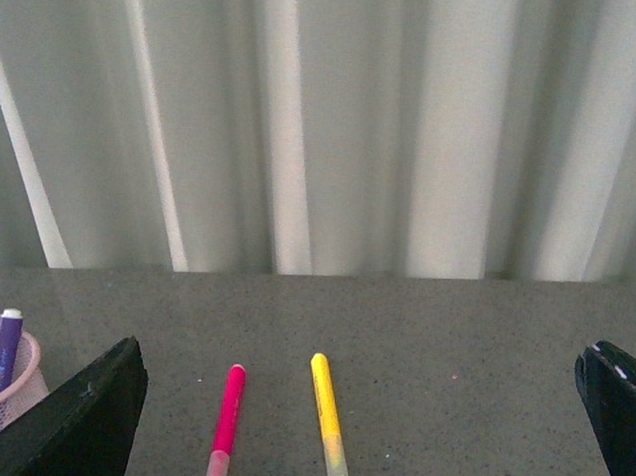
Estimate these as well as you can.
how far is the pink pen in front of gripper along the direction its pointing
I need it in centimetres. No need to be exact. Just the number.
23
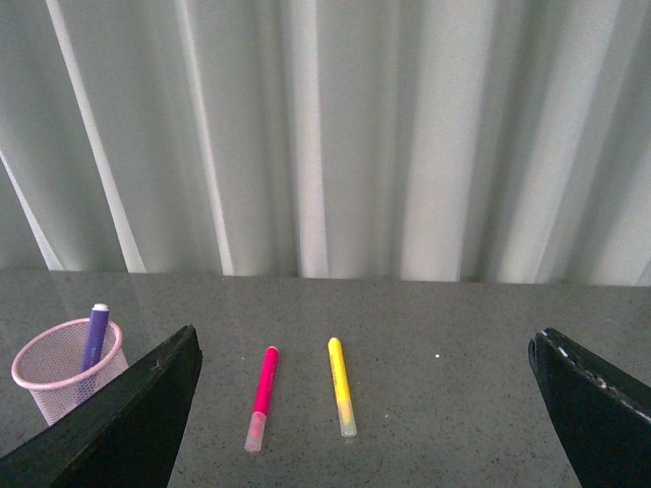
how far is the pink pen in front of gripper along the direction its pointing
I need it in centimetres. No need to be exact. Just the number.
22
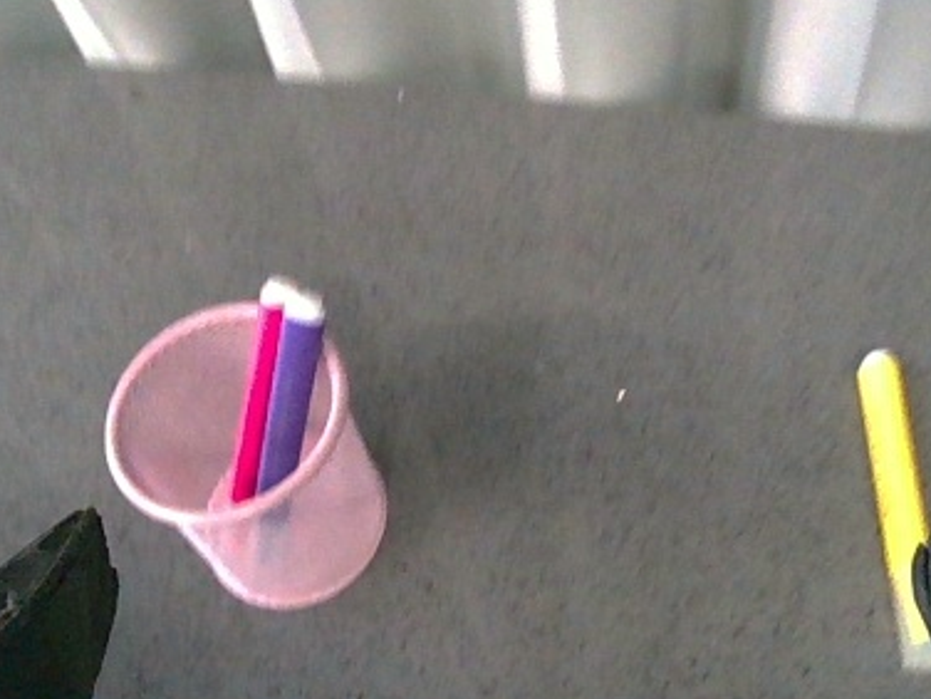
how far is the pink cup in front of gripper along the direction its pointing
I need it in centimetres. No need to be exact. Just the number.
20
